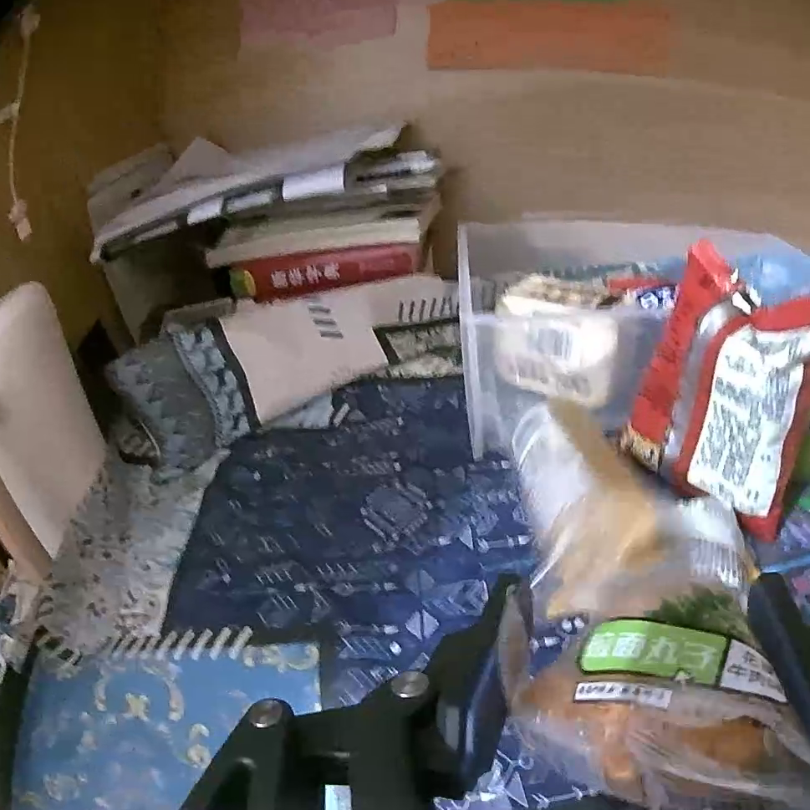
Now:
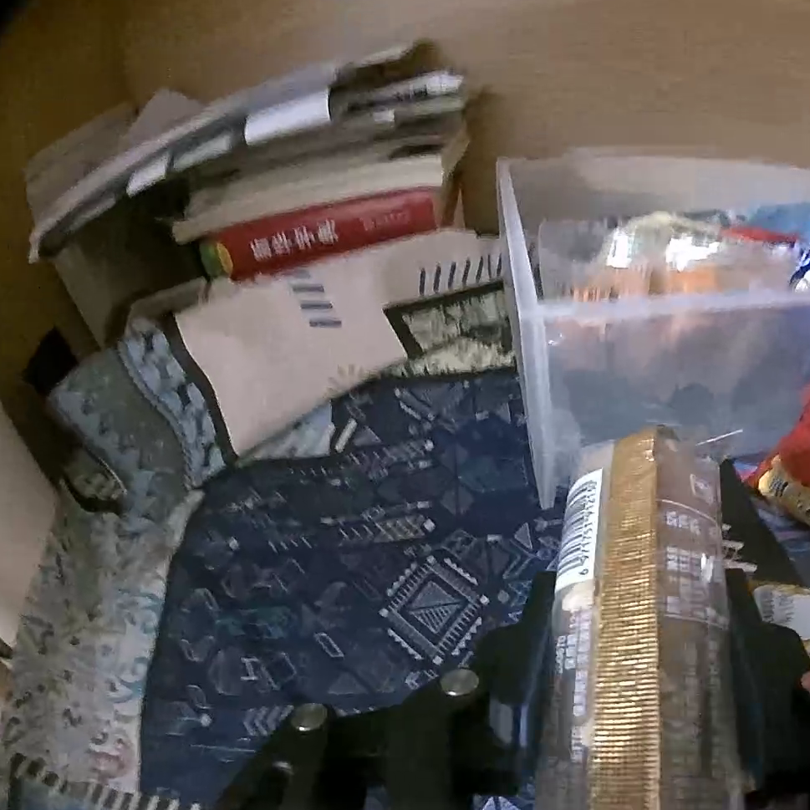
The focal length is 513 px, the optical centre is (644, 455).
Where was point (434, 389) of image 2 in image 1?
[405, 387]
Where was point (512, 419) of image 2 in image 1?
[459, 405]
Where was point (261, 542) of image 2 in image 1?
[277, 474]
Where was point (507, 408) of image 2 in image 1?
[456, 398]
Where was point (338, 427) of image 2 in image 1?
[336, 408]
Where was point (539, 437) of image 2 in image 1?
[472, 411]
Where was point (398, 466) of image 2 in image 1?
[377, 432]
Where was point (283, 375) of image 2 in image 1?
[299, 369]
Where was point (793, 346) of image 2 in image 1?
[638, 347]
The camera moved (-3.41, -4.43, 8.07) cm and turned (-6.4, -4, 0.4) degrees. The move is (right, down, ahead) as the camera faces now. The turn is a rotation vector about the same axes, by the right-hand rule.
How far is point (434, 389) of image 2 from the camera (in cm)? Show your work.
Match in image 1: (405, 387)
Lens distortion: too large to triangulate
Depth by eye ~ 21.0 cm
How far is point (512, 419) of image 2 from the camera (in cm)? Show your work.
Match in image 1: (459, 405)
Lens distortion: too large to triangulate
Depth by eye ~ 20.1 cm
